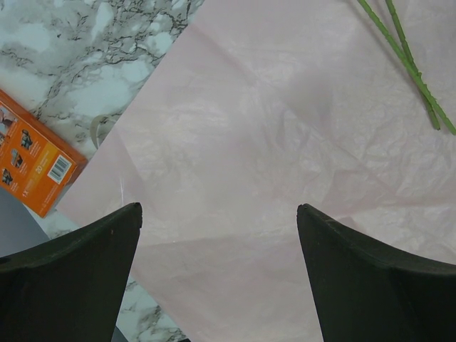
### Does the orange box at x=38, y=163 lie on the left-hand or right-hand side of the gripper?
Hmm, left.

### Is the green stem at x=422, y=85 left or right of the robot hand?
Right, as far as I can tell.

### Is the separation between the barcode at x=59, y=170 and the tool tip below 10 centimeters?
Nope.

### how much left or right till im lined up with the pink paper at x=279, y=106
Should be 6.1 centimeters right.

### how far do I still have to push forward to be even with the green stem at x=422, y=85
That'd be 16.0 centimeters.

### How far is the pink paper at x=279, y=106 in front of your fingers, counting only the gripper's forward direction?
That'd be 17.0 centimeters.

